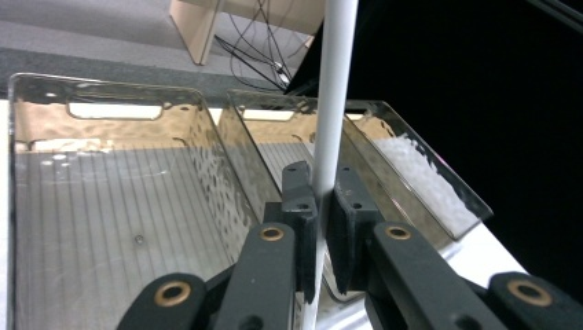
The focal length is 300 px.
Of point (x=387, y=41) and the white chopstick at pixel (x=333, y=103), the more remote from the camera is point (x=387, y=41).
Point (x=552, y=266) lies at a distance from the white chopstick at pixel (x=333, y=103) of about 100.0 centimetres.
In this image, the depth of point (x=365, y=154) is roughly 42.8 centimetres.
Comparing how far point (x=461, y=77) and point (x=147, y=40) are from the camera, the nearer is point (x=461, y=77).
